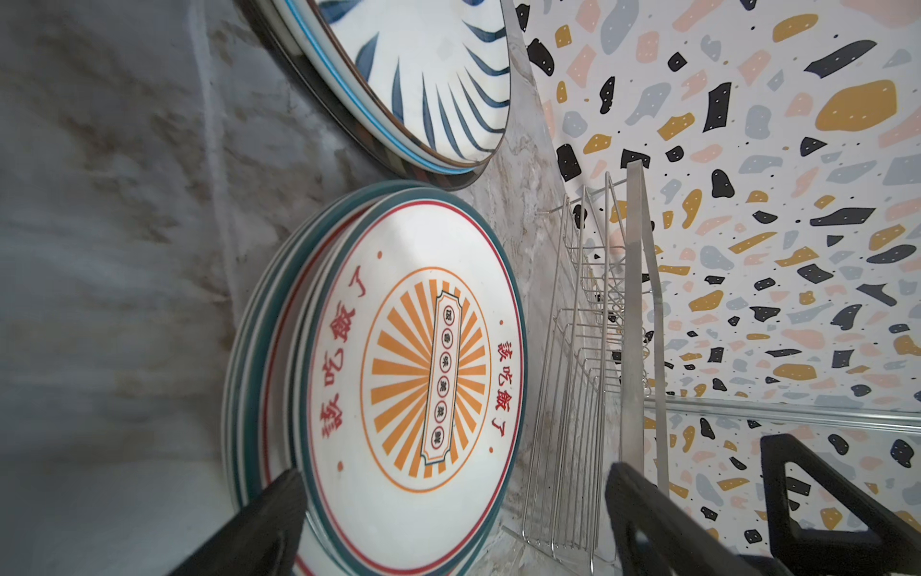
Hey, is the plate at pixel (404, 404) within 0.03 m of your fingertips right now? Reply YES or NO.

NO.

